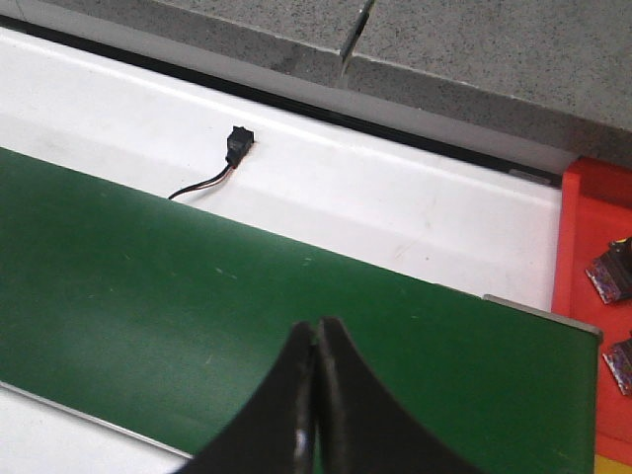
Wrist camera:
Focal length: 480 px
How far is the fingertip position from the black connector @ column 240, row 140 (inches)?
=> roughly 14.3 inches
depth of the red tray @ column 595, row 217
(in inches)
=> roughly 17.1 inches
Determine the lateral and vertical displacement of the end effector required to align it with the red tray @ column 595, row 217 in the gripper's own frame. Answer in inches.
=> right: 9.9 inches, down: 2.9 inches
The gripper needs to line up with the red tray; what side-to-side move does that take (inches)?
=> right: 9.9 inches
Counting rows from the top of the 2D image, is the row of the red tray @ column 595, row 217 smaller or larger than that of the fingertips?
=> smaller
